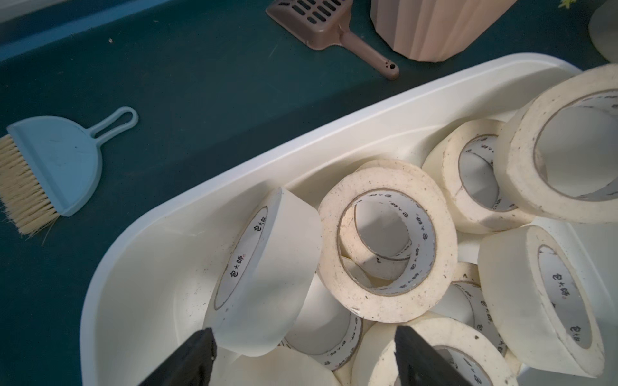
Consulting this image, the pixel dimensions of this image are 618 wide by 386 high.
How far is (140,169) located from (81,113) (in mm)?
98

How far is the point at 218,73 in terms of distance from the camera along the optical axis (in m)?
0.273

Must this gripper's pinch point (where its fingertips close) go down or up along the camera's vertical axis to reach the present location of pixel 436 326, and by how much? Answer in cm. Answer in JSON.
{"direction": "down", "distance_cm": 3.6}

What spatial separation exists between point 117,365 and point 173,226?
89 millimetres

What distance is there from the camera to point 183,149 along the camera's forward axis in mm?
251

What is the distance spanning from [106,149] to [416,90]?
1.082ft

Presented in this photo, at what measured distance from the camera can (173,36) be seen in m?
0.280

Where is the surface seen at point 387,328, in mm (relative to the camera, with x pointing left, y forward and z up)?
(-63, 168, -92)

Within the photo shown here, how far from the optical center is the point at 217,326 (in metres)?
0.120

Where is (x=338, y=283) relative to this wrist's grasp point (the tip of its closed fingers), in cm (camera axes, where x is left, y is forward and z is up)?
(-2.4, 6.5, -0.7)

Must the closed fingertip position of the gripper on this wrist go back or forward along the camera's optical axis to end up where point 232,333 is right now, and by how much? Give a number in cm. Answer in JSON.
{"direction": "forward", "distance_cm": 2.3}

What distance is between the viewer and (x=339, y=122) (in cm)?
17.7

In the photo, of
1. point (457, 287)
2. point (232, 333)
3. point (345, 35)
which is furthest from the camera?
point (345, 35)

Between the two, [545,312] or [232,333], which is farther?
[545,312]

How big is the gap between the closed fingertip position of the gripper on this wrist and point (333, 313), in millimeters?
145

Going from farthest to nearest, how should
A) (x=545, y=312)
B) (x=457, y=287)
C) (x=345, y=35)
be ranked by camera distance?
(x=345, y=35) > (x=457, y=287) > (x=545, y=312)

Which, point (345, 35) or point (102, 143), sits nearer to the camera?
point (102, 143)

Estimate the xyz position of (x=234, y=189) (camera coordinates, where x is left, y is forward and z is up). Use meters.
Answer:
(0.057, 0.171, 0.009)

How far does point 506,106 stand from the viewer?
23.0 centimetres

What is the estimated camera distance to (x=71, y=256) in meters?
0.221

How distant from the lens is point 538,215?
0.647ft

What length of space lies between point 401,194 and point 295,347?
17.0 centimetres

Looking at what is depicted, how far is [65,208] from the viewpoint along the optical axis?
0.738 ft

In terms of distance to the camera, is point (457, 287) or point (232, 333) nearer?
point (232, 333)

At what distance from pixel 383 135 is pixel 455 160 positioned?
0.083 meters

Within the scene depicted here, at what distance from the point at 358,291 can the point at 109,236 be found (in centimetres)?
25.6

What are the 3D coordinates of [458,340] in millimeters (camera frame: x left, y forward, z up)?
(-113, 159, -96)
